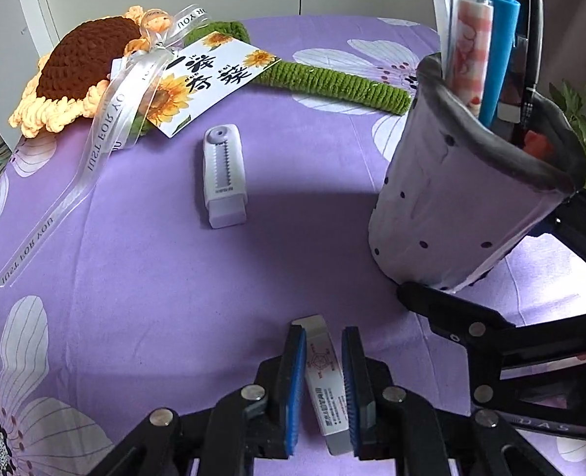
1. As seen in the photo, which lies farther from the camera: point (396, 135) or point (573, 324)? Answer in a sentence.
Seen from the camera, of point (396, 135) and point (573, 324) the further one is point (396, 135).
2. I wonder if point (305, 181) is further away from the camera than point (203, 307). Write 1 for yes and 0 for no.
1
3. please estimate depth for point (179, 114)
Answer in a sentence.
The distance from the camera to point (179, 114) is 195 mm.
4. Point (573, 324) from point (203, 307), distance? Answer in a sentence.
The distance separating point (573, 324) and point (203, 307) is roughly 167 mm.
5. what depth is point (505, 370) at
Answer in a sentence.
Along the camera's viewing axis, point (505, 370) is 86 mm out.
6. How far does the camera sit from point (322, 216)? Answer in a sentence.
The z-distance from the camera to point (322, 216) is 173 mm.
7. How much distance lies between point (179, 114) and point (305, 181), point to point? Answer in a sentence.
The actual distance between point (179, 114) and point (305, 181) is close to 107 mm.
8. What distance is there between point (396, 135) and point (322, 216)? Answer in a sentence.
The real-world distance between point (396, 135) and point (322, 216) is approximately 98 mm.
